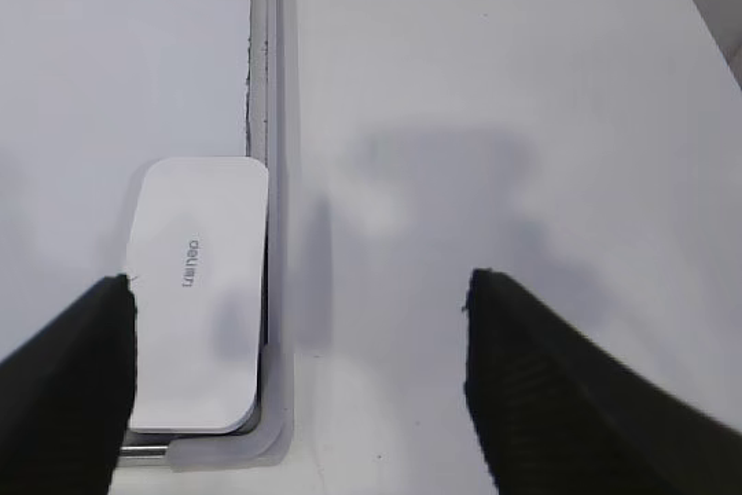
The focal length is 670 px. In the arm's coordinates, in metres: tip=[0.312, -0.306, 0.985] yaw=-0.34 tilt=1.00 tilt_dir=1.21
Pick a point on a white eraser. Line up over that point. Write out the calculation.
White eraser: pixel (199, 289)
Spot straight below the gripper: (282, 485)
Error right in the picture ≈ -0.035 m
Error up in the picture ≈ 0.069 m
Picture right, in the arm's axes = (cos(yaw), sin(yaw)) = (cos(-0.34), sin(-0.34)) = (0.943, -0.333)
Picture up, in the arm's axes = (-sin(yaw), cos(yaw)) = (0.333, 0.943)
Move = error right × picture right + error up × picture up = -0.035 × (0.943, -0.333) + 0.069 × (0.333, 0.943) = (-0.010, 0.077) m
New position = tip + move = (0.312, -0.306) + (-0.010, 0.077) = (0.302, -0.229) m
Distance to move = √((-0.010)² + 0.077²) = 0.078 m
Lined up before moving (within 0.02 m)? 0.078 ≥ 0.02, so no
